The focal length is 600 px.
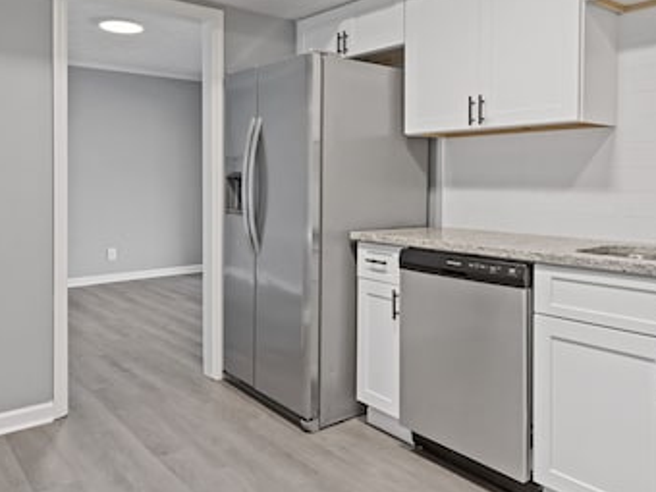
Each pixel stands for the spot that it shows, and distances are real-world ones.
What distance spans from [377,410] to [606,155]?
1.59 m

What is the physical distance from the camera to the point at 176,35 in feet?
16.7

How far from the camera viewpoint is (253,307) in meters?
3.35

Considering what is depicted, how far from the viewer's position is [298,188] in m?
2.95

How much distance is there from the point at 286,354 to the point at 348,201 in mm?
835

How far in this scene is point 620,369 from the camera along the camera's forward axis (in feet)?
6.43

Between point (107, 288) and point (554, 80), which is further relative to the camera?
point (107, 288)

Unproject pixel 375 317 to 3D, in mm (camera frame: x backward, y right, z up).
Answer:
(-2958, 230, -336)

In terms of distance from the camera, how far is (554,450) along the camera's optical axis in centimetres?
218

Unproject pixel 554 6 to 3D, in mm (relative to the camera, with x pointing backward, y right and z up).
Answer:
(-2334, 925, 978)

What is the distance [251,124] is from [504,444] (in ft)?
6.57

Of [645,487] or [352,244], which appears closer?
[645,487]

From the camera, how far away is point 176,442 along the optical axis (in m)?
2.84

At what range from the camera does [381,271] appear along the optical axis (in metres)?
2.90

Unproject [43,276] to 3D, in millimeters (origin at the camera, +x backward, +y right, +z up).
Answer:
(-2995, -1413, -142)

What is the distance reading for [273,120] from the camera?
309 centimetres

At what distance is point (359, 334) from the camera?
305cm

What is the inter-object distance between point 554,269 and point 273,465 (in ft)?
4.69

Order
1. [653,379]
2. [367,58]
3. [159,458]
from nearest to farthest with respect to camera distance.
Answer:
[653,379], [159,458], [367,58]

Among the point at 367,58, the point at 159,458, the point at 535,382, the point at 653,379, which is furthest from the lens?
the point at 367,58

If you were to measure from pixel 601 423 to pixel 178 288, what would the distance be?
5075mm

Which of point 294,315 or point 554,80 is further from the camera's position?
point 294,315

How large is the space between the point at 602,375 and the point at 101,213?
576 cm
